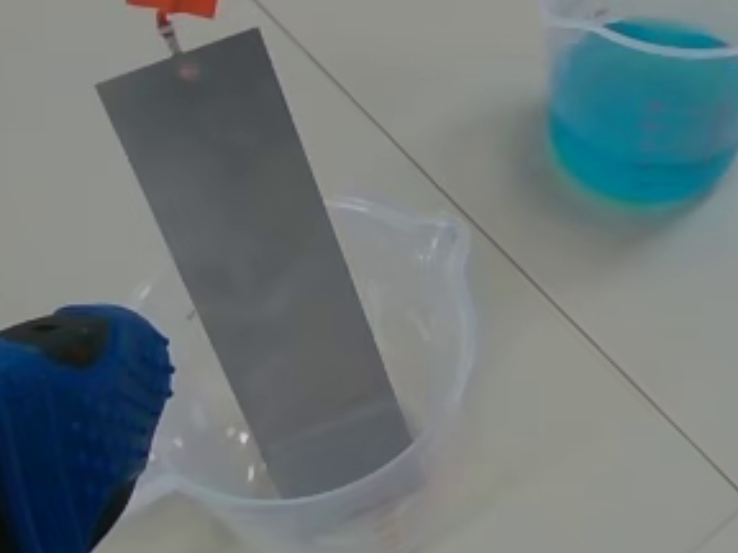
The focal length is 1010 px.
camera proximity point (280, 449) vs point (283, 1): Point (280, 449)
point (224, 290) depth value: 0.283m
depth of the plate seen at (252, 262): 0.283m
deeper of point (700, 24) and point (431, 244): Point (700, 24)
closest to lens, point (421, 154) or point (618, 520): Point (618, 520)
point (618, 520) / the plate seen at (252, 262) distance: 0.139m
